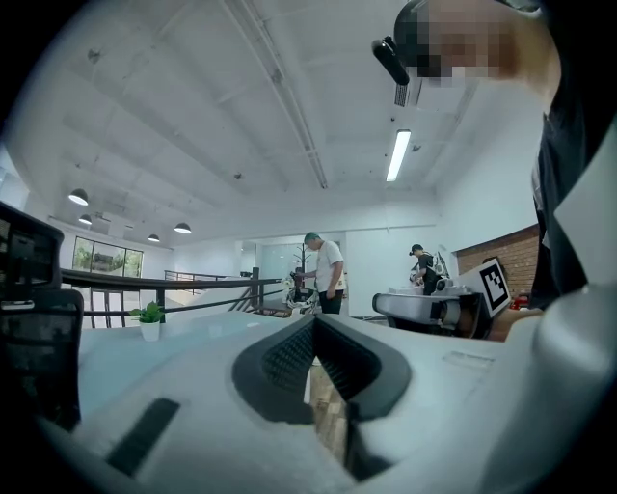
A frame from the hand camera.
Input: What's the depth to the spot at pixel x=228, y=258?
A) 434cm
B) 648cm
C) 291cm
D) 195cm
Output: A
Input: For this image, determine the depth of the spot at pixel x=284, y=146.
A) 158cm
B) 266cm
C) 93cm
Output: B
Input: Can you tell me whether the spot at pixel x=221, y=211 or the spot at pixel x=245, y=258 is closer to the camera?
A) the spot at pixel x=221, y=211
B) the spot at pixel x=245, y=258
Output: A
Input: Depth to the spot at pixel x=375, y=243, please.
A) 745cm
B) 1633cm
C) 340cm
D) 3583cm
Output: C
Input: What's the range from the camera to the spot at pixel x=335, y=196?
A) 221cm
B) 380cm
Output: B
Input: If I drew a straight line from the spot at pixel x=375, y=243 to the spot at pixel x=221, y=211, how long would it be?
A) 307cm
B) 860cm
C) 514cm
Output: C
